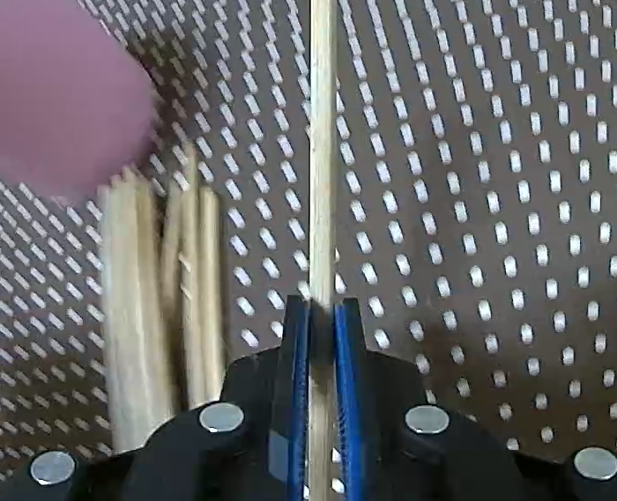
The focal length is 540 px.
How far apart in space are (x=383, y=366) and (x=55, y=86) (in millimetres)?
152

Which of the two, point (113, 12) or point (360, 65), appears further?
point (113, 12)

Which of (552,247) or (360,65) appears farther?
(360,65)

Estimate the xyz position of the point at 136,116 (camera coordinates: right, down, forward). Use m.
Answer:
(-0.074, -0.056, 0.219)

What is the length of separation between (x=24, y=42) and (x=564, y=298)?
201mm

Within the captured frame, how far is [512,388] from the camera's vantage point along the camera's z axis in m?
0.17

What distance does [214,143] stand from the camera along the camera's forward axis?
0.742ft

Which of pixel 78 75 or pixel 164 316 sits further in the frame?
pixel 164 316

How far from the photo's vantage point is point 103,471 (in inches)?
2.97

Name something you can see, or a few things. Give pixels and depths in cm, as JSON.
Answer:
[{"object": "pink cup", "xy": [20, 81], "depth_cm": 16.2}, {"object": "loose chopsticks", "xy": [161, 292], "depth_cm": 21.1}]

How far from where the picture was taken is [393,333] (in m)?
0.18

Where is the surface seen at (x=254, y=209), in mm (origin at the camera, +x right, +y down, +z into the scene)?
(-21, -16, 212)

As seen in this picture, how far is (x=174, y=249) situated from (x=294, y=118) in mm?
72

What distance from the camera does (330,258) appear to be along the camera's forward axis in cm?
12.0

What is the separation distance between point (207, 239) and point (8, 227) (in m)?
0.13

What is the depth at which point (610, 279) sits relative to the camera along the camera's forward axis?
165 millimetres

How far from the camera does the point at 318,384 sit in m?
0.12

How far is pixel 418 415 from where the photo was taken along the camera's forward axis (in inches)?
3.29
